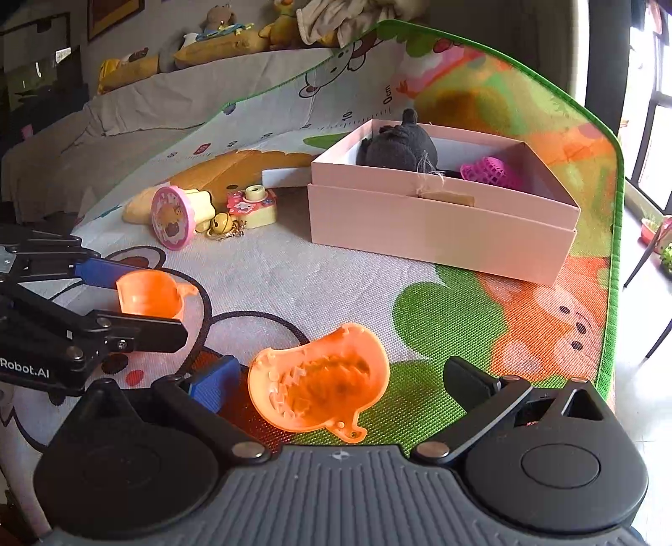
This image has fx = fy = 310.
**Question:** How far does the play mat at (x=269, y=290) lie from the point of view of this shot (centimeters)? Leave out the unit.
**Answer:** 20.5

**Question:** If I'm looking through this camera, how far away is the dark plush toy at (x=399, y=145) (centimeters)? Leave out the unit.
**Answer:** 28.3

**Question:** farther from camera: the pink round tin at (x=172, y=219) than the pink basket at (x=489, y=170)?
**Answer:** No

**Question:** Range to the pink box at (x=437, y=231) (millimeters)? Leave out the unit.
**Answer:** 206

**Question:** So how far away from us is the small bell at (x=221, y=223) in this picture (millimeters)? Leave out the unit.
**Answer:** 250

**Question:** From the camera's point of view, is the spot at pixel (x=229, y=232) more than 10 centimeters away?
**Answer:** Yes

